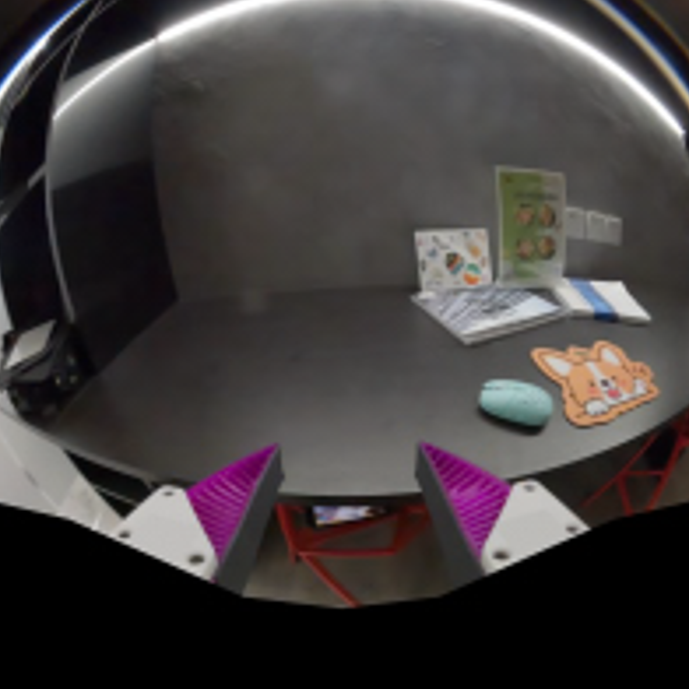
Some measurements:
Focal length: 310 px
Is the spot at (307, 170) more distant from the camera than 100 cm? Return a boolean. Answer: False
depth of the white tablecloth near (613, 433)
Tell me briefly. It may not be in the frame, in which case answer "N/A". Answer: N/A
Where in the image do you see a pale teal mouse, and how far from the camera (in cm)? It may not be in the frame, in which case answer "N/A". Answer: (514, 398), 33.4 cm
Find a dark table and give the pixel. It may not be in the frame, in which case answer "N/A". Answer: (300, 377)
Is there an upright green card in this image? Return a boolean. Answer: True
In this picture, how far from the camera is the small picture card near (451, 258)? Use a full sentence. It may not be in the frame, in which case answer "N/A". Answer: The scene depth at the small picture card near (451, 258) is 71.9 cm.
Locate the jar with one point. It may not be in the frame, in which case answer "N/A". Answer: N/A
